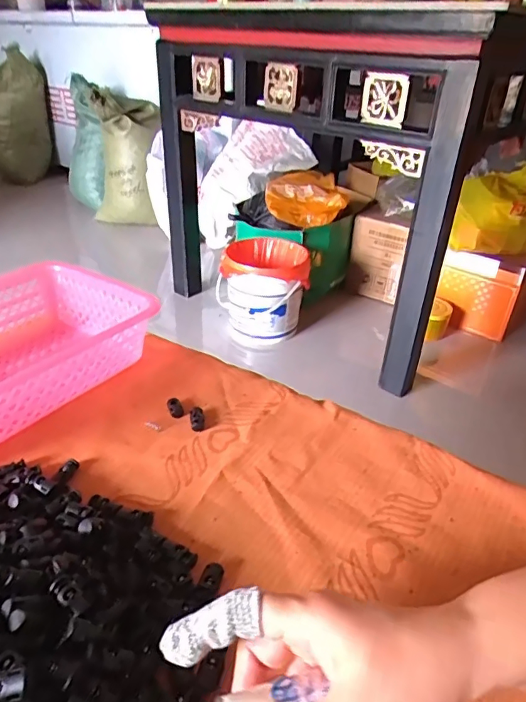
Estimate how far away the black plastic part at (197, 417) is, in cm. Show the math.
Endpoints: (197, 406), (197, 432)
True size ≈ 2.5 cm
Apparent size = 432 - 406 = 26 px
Focal length ≈ 490 px
Depth = focal length * true size / apparent size = 490 * 2.5 / 26 = 47.1 cm
